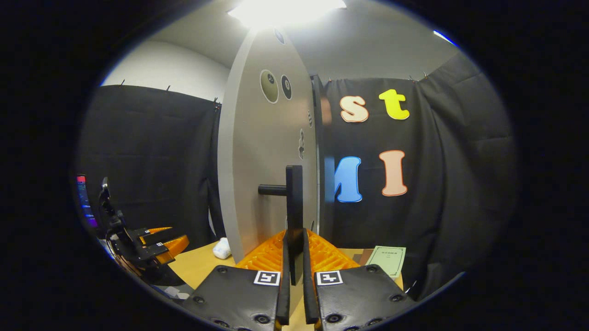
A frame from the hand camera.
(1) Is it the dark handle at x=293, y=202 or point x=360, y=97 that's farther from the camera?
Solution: point x=360, y=97
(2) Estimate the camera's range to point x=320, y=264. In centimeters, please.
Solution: 7.5
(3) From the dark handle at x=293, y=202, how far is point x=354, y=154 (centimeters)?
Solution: 73.2
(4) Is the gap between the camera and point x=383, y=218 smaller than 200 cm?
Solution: yes
